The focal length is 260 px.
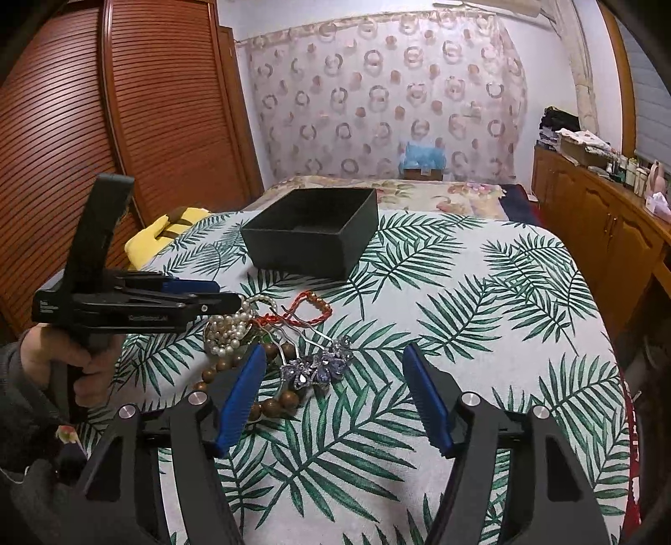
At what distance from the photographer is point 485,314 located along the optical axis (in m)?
0.204

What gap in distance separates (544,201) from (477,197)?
0.966 metres

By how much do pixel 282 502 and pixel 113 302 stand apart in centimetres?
16.0

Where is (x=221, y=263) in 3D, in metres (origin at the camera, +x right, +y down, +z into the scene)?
(-0.163, -0.028, 0.346)

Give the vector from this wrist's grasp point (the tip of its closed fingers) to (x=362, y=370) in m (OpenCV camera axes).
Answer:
(0.020, 0.029, 0.056)

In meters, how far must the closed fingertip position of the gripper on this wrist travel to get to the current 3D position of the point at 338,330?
0.092

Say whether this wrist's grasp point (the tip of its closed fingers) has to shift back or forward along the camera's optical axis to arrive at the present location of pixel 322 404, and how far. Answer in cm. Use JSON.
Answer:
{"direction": "forward", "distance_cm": 3.9}

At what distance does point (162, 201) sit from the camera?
0.862 meters

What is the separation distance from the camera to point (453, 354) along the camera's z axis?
0.595 feet

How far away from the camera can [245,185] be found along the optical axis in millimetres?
1394

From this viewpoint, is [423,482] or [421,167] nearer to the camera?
[423,482]

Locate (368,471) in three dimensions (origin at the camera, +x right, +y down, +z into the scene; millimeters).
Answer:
(21, 114, 126)

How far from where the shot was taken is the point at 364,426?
0.496ft

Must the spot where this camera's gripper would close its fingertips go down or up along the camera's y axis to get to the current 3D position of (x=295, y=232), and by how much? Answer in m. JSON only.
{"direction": "up", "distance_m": 0.087}

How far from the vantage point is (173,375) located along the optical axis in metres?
0.200

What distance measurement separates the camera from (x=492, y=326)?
19.3 cm

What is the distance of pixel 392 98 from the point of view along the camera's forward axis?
162.5cm

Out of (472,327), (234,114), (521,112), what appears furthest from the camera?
(521,112)

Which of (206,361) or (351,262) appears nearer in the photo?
(206,361)

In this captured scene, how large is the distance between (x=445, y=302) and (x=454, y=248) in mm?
94

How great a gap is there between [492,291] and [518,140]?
214.1cm

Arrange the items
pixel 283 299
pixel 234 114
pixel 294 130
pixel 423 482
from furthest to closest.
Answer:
pixel 294 130, pixel 234 114, pixel 283 299, pixel 423 482

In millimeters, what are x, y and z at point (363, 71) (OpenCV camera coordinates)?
(225, -1673, 1527)

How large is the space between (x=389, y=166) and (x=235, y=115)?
1.321 meters

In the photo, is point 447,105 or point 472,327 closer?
point 472,327

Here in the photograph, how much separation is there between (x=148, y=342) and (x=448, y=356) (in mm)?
310

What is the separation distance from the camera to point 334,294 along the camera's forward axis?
25.8 cm
